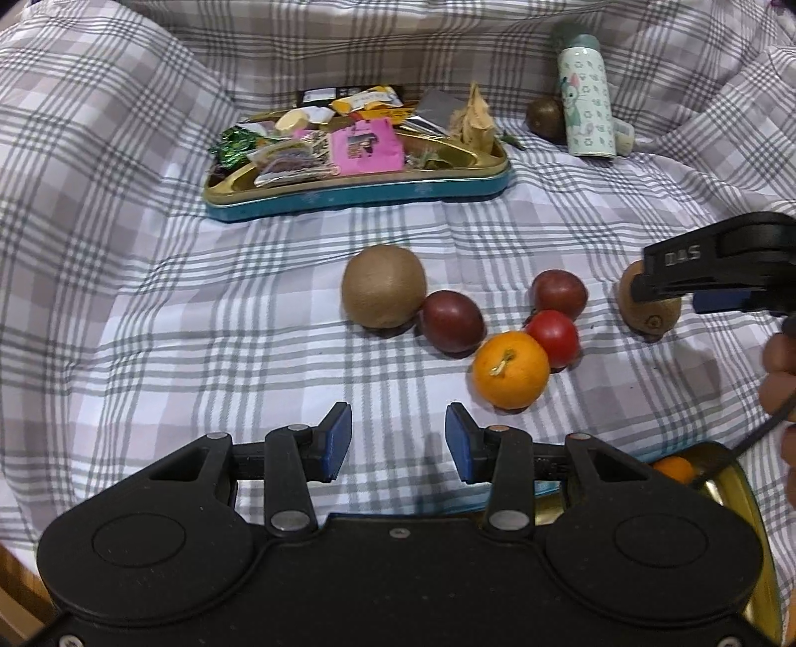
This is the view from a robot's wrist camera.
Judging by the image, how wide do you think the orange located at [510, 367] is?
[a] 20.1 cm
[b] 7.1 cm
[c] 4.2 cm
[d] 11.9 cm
[c] 4.2 cm
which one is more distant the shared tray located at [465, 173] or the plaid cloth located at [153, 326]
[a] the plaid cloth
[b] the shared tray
[b] the shared tray
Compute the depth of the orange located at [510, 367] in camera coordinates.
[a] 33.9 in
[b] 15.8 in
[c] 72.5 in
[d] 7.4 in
[d] 7.4 in
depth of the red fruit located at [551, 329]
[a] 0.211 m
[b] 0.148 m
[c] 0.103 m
[a] 0.211 m
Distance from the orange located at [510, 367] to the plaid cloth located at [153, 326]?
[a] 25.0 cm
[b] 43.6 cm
[a] 25.0 cm
